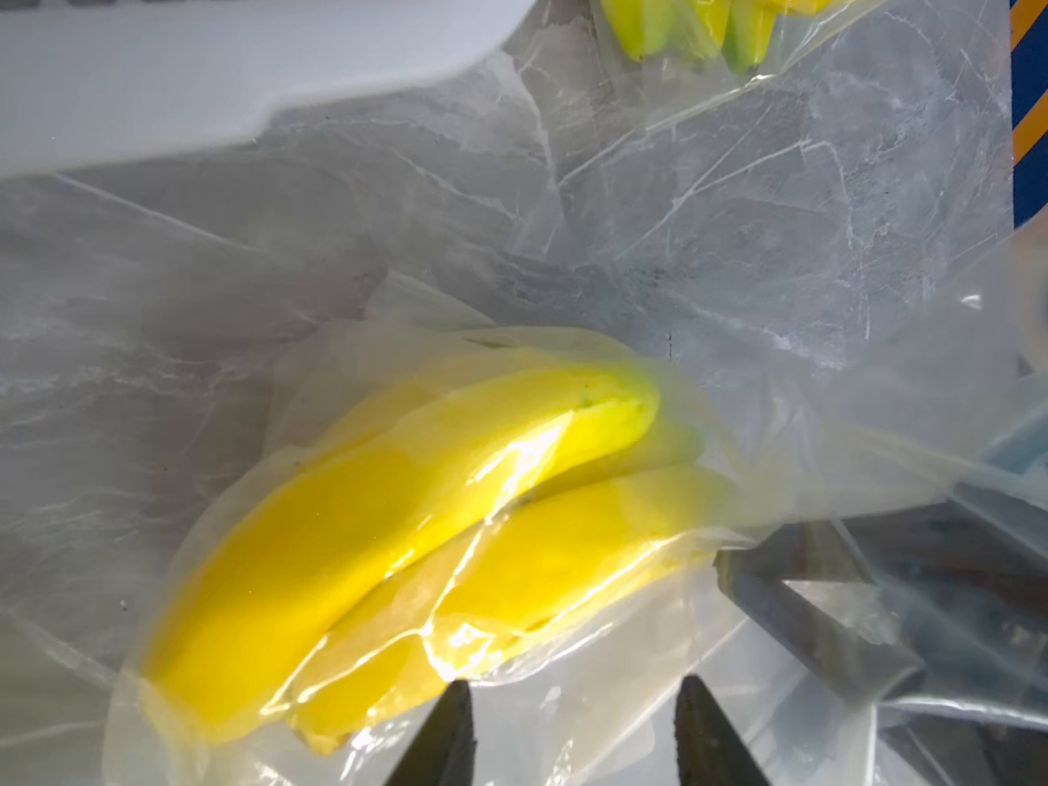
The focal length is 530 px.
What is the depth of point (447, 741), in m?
0.077
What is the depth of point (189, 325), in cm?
16.5
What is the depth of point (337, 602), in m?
0.119
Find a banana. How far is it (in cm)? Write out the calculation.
Position in the image: (540, 568)
Endpoints: (473, 528), (532, 646)
Span in the image = √((532 - 473)² + (646 - 528)²) = 132 px
Real span ≈ 3.4 cm
Distance from the camera = focal length · real span / span in the image = 530 · 3.4 / 132 = 13.7 cm
